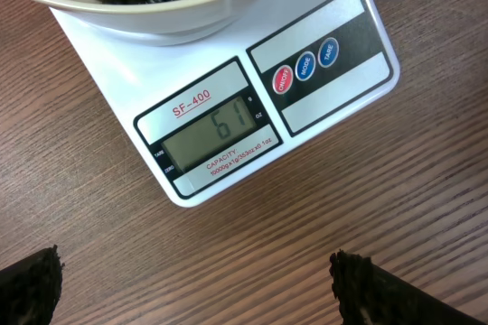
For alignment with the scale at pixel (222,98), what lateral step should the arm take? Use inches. Something like 0.4 inches right.
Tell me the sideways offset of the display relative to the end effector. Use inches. From here, 0.5 inches right.
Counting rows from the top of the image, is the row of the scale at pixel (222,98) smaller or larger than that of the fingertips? The row number is smaller for the scale at pixel (222,98).
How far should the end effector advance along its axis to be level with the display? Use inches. Looks like 3.4 inches.
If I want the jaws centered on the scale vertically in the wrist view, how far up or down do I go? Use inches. About 1.3 inches up.
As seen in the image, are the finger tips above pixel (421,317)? Yes.
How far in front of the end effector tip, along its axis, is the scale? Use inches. Approximately 3.5 inches.
